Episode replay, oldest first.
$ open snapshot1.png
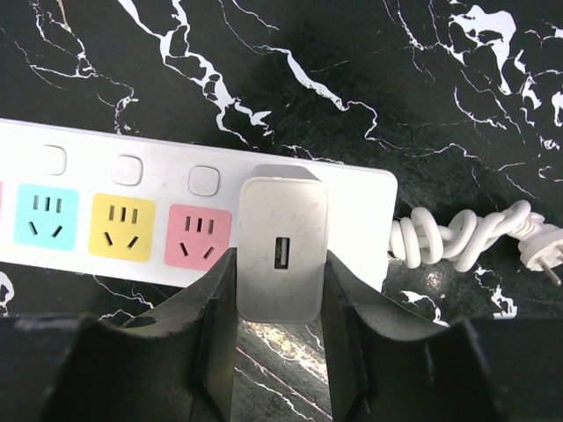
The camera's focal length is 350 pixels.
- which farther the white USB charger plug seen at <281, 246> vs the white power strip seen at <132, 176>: the white power strip
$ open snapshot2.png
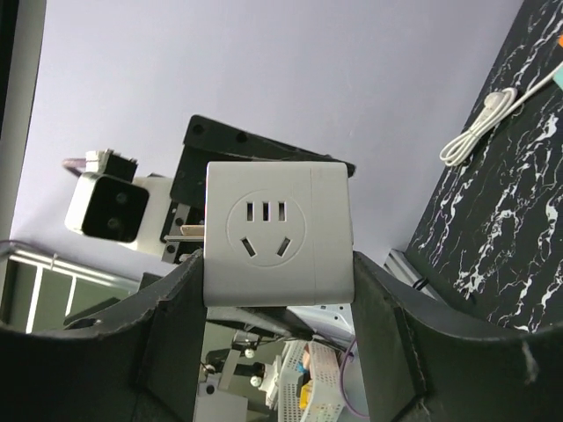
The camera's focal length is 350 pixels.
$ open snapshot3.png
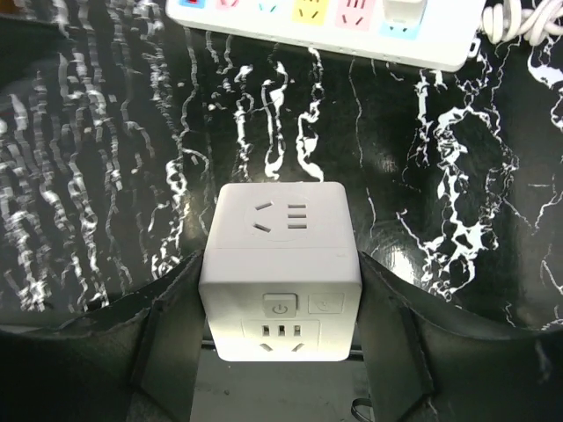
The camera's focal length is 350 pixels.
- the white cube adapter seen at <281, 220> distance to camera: 142 mm
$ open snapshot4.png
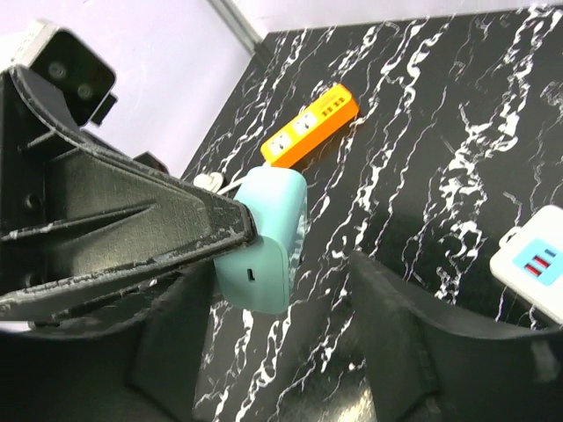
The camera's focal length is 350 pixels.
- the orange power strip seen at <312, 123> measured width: 58 mm
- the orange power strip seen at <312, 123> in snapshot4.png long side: 161 mm
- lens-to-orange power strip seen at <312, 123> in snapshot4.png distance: 518 mm
